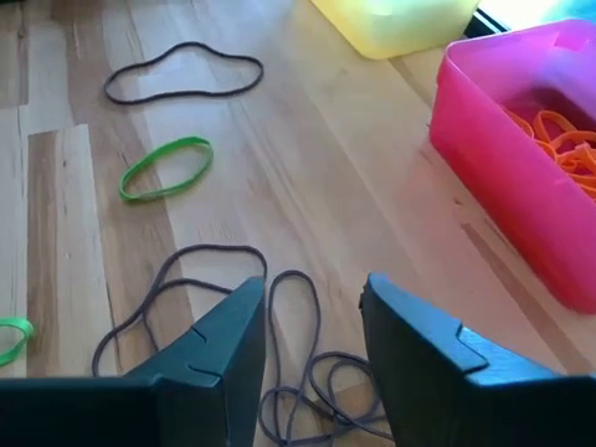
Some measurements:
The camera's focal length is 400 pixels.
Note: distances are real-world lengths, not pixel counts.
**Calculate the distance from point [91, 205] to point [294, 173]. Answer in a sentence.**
In the real scene, point [91, 205] and point [294, 173] are separated by 14.0 cm, point to point.

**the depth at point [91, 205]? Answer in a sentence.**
Measured from the camera, point [91, 205] is 26.2 cm away.

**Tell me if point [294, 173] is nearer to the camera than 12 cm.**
No.

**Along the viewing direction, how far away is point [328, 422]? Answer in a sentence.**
By my estimate, point [328, 422] is 19.5 cm from the camera.

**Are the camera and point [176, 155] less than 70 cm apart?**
Yes.

